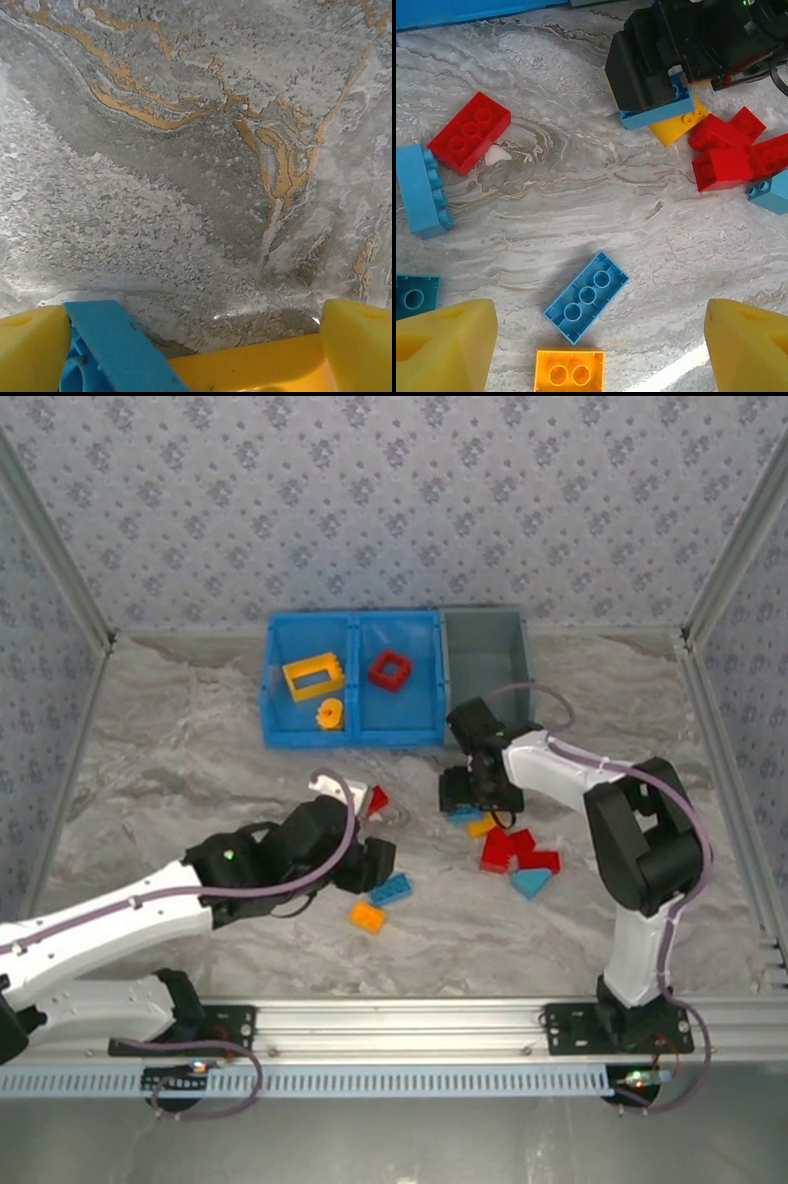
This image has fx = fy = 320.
the yellow lego at (256, 369) in-plane gripper correction: Right: 18 millimeters, down: 15 millimeters.
measured fingertip distance to the blue lego at (105, 351): 26 millimeters.
